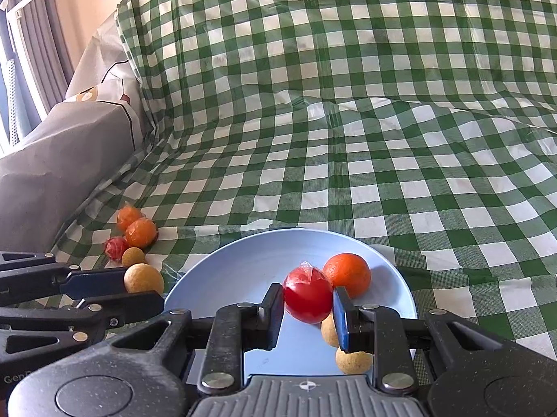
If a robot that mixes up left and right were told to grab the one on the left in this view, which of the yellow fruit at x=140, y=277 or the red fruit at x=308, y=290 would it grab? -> The red fruit.
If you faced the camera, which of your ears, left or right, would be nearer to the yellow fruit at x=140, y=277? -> Right.
